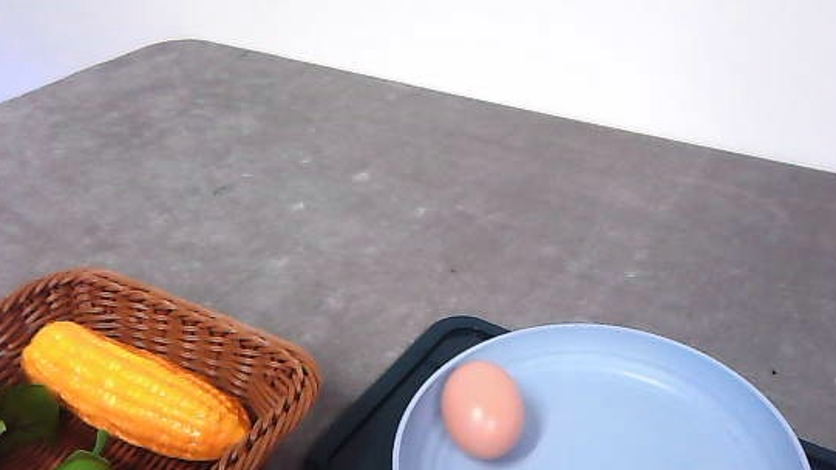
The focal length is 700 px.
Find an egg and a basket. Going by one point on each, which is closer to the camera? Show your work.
Egg: pixel (484, 412), depth ~ 34.8 cm
Basket: pixel (167, 325), depth ~ 38.7 cm
Compare the depths: 34.8 < 38.7
Closer: egg
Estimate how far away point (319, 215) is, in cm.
57.6
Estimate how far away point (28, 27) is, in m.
1.059
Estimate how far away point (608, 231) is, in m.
0.556
